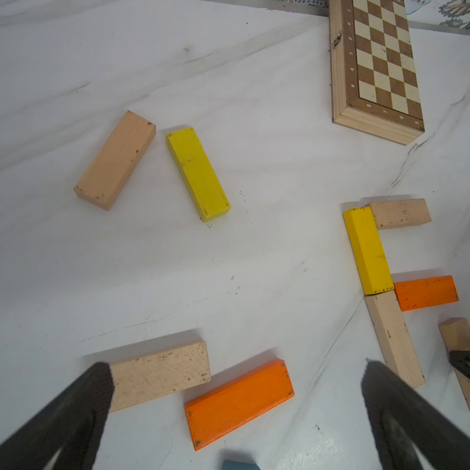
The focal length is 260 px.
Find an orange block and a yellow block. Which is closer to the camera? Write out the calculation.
Orange block: at (256, 392), depth ≈ 21.6 cm
Yellow block: at (196, 170), depth ≈ 25.5 cm
Compare the depths: 21.6 < 25.5
Answer: orange block
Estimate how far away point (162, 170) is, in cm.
26.0
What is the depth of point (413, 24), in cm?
51.2
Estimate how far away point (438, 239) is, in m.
0.342
